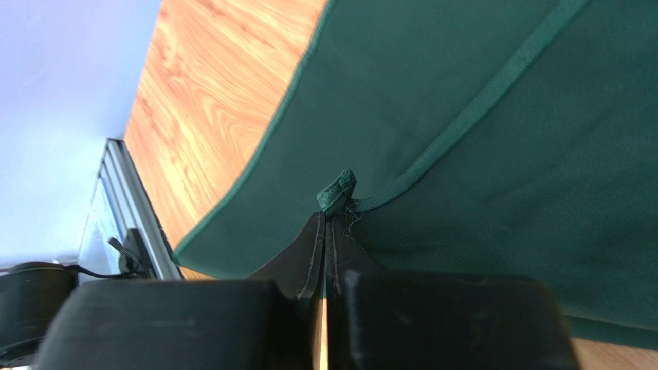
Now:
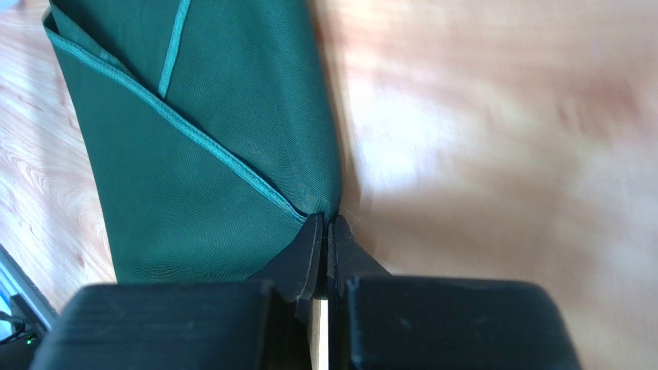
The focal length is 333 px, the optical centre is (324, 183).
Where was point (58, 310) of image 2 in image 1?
[181, 266]
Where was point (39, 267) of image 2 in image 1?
[176, 213]
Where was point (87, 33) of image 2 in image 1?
out of view
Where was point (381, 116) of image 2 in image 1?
out of view
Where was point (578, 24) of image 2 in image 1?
out of view
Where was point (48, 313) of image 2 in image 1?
[165, 262]
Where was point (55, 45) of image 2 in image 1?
out of view
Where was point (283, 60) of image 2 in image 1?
out of view
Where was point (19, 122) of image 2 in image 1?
[228, 54]
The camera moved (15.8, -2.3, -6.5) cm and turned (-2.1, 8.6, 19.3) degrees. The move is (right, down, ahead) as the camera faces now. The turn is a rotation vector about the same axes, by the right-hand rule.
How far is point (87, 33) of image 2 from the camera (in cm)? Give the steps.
In image 1: out of view, so can't triangulate
Depth by eye ≈ 24.3 cm
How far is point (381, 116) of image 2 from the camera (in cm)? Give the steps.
In image 1: out of view, so can't triangulate
Depth by eye ≈ 13.2 cm
